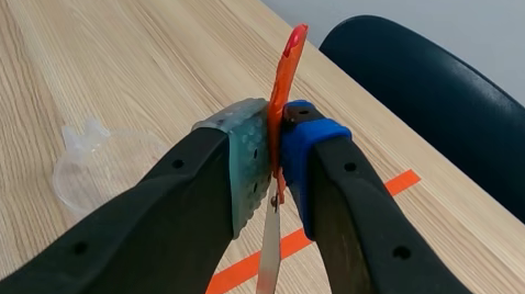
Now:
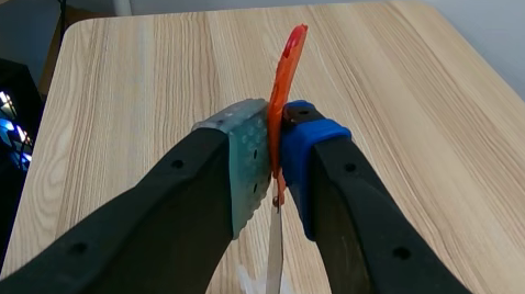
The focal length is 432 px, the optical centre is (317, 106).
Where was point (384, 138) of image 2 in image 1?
[181, 59]
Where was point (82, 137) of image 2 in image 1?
out of view
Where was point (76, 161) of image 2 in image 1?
out of view
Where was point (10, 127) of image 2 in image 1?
out of view
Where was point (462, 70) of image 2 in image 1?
[242, 8]
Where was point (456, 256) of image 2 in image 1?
hidden
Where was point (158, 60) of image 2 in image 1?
out of view
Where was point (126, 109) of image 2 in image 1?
out of view
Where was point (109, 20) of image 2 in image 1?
out of view
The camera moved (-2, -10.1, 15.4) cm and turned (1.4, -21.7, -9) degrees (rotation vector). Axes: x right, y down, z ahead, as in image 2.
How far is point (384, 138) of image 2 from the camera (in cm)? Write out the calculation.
In image 1: (181, 59)
Lens distortion: small
Corrected for the turn = (181, 59) rotated by (-1.4, 21.7, 9) degrees = (356, 64)
Parallax in y = 64 - 138 = -74 px
Pixels from centre = 64 - 106 = -42 px
Depth = (focal length * move down - pixels from centre * move ahead) / parallax = (432 * (-10.1) - (-42) * 15.4) / (-74) = (-4363.2 - (-646.8)) / (-74) = -3716.4 / (-74) = 50.2 cm
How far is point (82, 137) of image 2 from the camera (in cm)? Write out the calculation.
In image 1: out of view, so can't triangulate
Depth ≈ 46.8 cm
